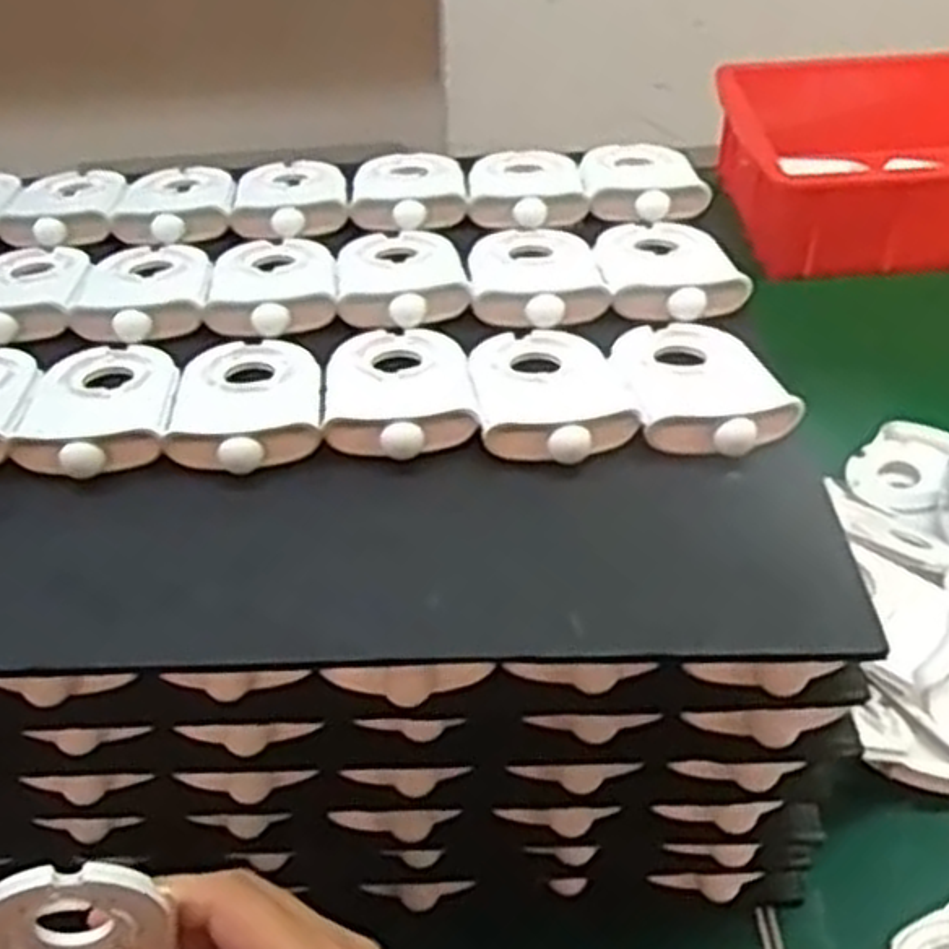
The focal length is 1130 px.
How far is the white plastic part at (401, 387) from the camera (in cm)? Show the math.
Opposite edges: (324, 396), (475, 396)
True span ≈ 6.1 cm
Span in the image = 475 - 324 = 151 px
Depth = focal length · true span / span in the image = 1130 · 6.1 / 151 = 45.6 cm
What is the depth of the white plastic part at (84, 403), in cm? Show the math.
Opposite edges: (21, 413), (170, 413)
True span ≈ 6.0 cm
Span in the image = 170 - 21 = 149 px
Depth = focal length · true span / span in the image = 1130 · 6.0 / 149 = 45.5 cm
